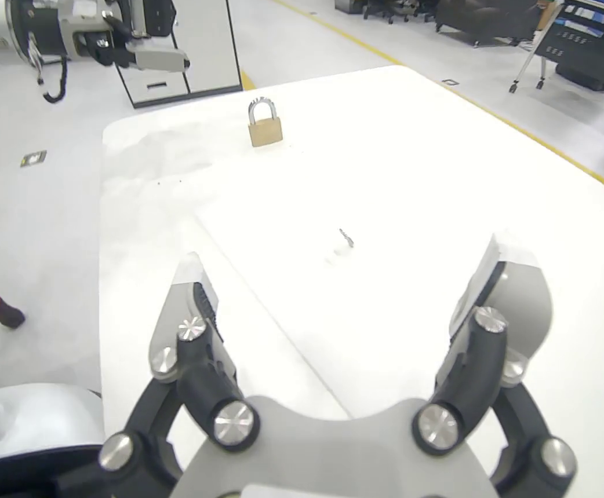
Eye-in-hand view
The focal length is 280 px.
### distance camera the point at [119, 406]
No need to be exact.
0.21 m.

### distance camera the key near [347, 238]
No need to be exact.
0.28 m.

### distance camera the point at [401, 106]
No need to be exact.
0.45 m.

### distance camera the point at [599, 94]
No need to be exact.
1.92 m.

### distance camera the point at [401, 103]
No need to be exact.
0.46 m.

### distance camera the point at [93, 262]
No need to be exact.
1.23 m.

